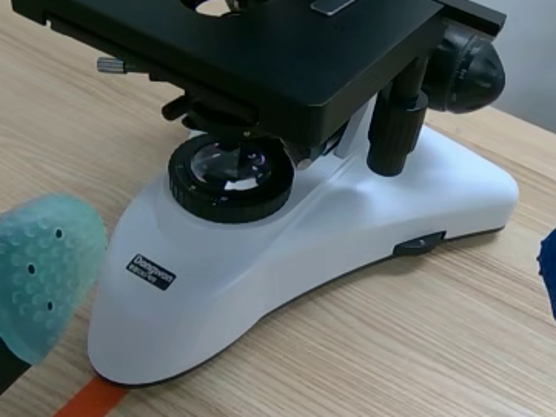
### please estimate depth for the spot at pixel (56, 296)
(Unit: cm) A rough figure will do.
11 cm

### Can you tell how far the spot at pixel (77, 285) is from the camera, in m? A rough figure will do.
0.11 m

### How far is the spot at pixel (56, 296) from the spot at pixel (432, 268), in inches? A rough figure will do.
13 in

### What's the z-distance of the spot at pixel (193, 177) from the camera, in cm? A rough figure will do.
31 cm

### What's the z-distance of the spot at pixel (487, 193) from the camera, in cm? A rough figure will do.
40 cm

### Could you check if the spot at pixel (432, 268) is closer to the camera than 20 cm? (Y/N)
N

